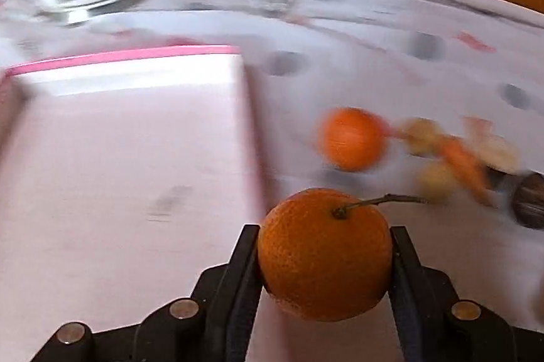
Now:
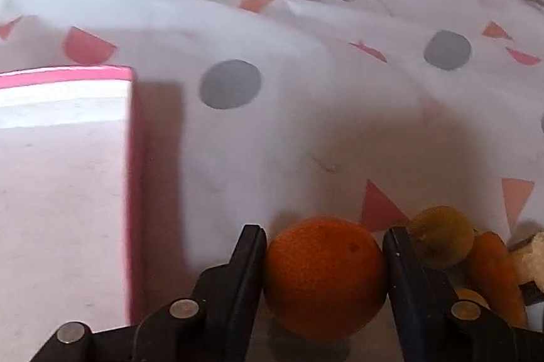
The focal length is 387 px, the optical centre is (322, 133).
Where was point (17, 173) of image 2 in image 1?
[150, 110]
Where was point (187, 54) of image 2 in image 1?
[258, 49]
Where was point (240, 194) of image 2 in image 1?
[300, 116]
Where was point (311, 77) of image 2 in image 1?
[337, 60]
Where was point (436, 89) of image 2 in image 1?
[421, 70]
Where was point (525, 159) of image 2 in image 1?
[488, 110]
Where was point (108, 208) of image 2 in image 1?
[219, 123]
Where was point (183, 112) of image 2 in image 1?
[260, 78]
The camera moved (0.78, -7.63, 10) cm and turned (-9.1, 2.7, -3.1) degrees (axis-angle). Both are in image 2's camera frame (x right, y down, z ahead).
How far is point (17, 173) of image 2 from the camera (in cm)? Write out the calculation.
Match in image 1: (150, 110)
Lens distortion: too large to triangulate
Depth by eye ≈ 12.8 cm
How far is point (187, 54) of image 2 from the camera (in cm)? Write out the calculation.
Match in image 1: (258, 49)
Lens distortion: too large to triangulate
Depth by eye ≈ 18.2 cm
